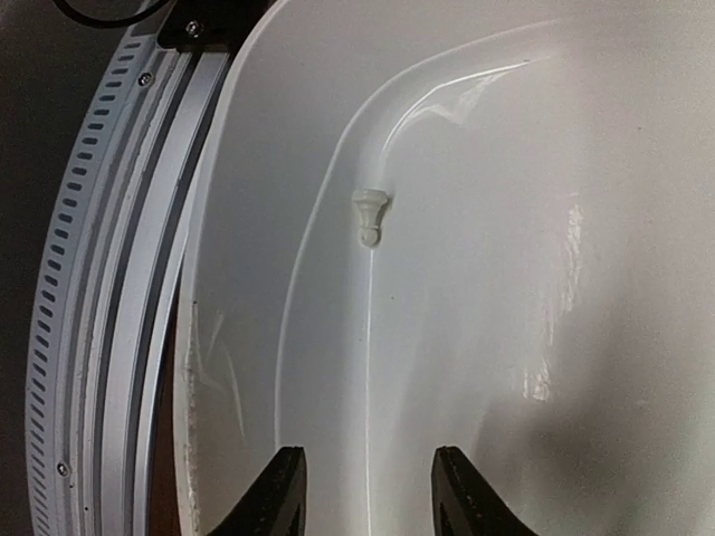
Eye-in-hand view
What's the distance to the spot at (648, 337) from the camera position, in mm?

It's roughly 110 millimeters from the lens.

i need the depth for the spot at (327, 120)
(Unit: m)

The spot at (327, 120) sits about 0.152 meters away.

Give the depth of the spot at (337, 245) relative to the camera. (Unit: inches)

6.5 inches or so.

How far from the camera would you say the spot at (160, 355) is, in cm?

18.4 centimeters.

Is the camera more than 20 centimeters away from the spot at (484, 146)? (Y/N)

N

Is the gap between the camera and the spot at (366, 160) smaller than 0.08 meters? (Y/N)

N

